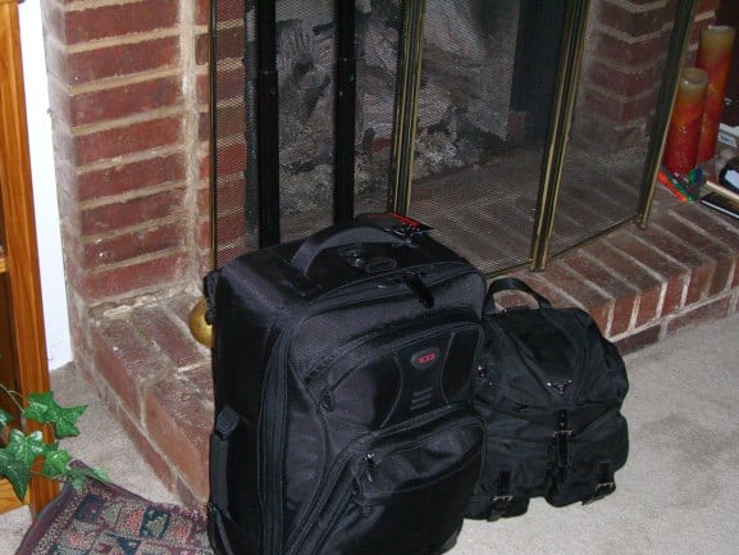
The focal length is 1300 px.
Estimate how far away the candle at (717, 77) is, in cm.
298.2
